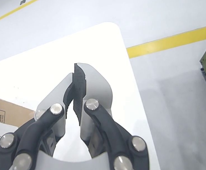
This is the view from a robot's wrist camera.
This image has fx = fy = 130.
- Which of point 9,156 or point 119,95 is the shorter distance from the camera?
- Point 9,156.
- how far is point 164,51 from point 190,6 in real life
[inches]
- 19.4 in.
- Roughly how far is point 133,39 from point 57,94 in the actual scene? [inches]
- 44.2 in.
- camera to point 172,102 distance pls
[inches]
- 34.4 in.
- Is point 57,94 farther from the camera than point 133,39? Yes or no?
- No.
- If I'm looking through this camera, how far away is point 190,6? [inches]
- 44.2 in.
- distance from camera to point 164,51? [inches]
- 40.0 in.
